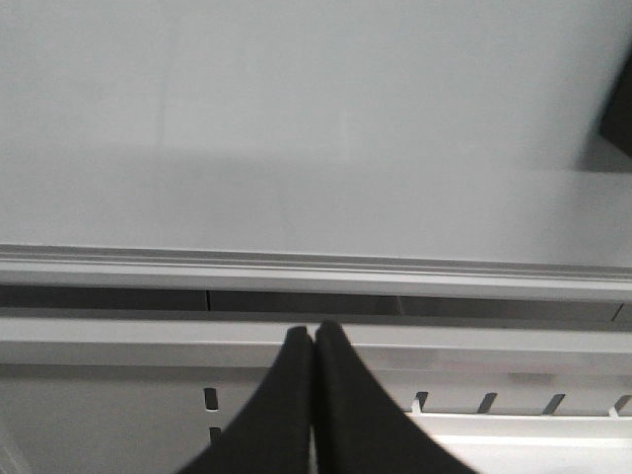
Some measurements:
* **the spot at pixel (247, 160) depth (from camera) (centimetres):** 20.9
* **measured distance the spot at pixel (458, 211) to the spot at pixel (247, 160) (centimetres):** 10.5
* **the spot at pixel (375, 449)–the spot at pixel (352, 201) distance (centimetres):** 16.6
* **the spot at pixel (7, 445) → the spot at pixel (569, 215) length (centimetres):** 36.3
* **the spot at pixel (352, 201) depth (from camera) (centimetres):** 22.7
